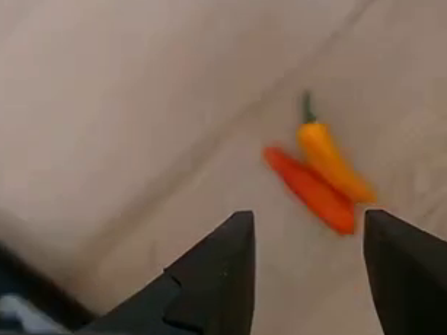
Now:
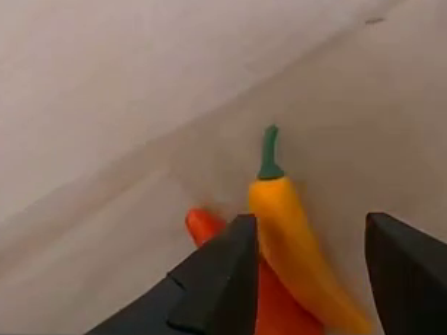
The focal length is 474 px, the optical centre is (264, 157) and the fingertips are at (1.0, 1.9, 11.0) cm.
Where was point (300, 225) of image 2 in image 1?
[331, 148]
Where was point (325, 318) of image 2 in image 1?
[351, 196]
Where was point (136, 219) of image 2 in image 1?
[232, 161]
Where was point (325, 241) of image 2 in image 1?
[346, 153]
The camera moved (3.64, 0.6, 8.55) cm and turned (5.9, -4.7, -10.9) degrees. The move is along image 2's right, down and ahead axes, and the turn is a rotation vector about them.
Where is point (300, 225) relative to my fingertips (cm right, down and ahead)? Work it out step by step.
Same point in image 1: (331, 148)
Lens distortion: small
With the camera's turn undone = (331, 148) rotated by (-5.9, 4.7, 10.9) degrees = (367, 214)
Disparity in x = 367 - 300 = 67 px
Pixels from centre = 367 - 264 = 103 px
Depth = (focal length · move right - pixels from centre · move ahead) / disparity = (474 · 3.64 - 103 · 8.55) / 67 = (1725.36 - 880.65) / 67 = 844.71 / 67 = 12.6 cm
Right of the camera = (x - centre x) · depth / focal length = (300 - 264) · 12.6 / 474 = 1.0 cm
Down from the camera = (y - centre y) · depth / focal length = (225 - 157) · 12.6 / 474 = 1.8 cm
Offset = (right, down, depth) - fingertips = (1.0, 1.8, 12.6) - (1.0, 1.9, 11.0) = (0.0, -0.1, 1.6) cm
Would closing now pinch that exact spot? no
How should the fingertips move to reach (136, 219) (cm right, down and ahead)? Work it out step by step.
Same point in image 1: (232, 161)
Lens distortion: small
With the camera's turn undone = (232, 161) rotated by (-5.9, 4.7, 10.9) degrees = (266, 207)
Disparity in x = 266 - 136 = 130 px
Pixels from centre = 266 - 264 = 2 px
Depth = (focal length · move right - pixels from centre · move ahead) / disparity = (474 · 3.64 - 2 · 8.55) / 130 = (1725.36 - 17.1) / 130 = 1708.26 / 130 = 13.1 cm
Right of the camera = (x - centre x) · depth / focal length = (136 - 264) · 13.1 / 474 = -3.5 cm
Down from the camera = (y - centre y) · depth / focal length = (219 - 157) · 13.1 / 474 = 1.7 cm
Offset = (right, down, depth) - fingertips = (-3.5, 1.7, 13.1) - (1.0, 1.9, 11.0) = (-4.5, -0.2, 2.1) cm
Would closing now pinch that exact spot? no
